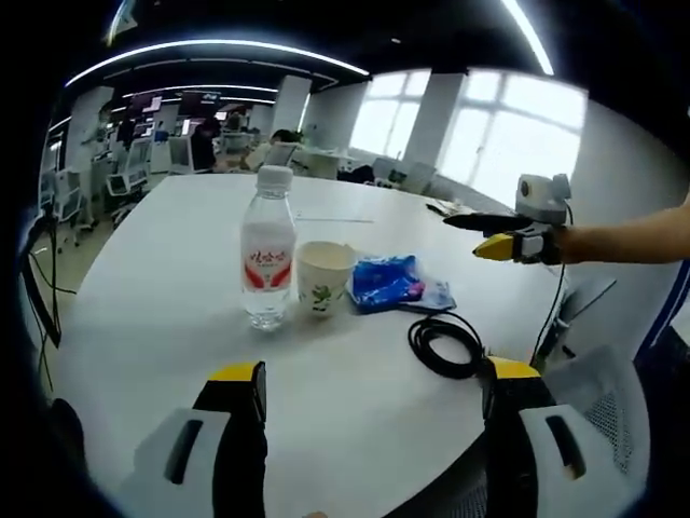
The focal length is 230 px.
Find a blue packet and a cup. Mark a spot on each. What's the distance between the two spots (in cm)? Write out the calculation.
Blue packet: at (384, 281), depth ≈ 36.1 cm
Cup: at (317, 285), depth ≈ 25.5 cm
Offset in the image plane ≈ 8.4 cm
Depth offset = 36.1 − 25.5 = 10.6 cm
Total distance = √(offset in the image plane² + depth offset²) = √(8.4² + 10.6²) = 13.5 cm
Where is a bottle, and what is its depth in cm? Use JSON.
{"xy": [270, 236], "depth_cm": 18.9}
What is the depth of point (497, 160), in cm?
212.8
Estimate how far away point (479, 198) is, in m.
2.37
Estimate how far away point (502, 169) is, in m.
2.10
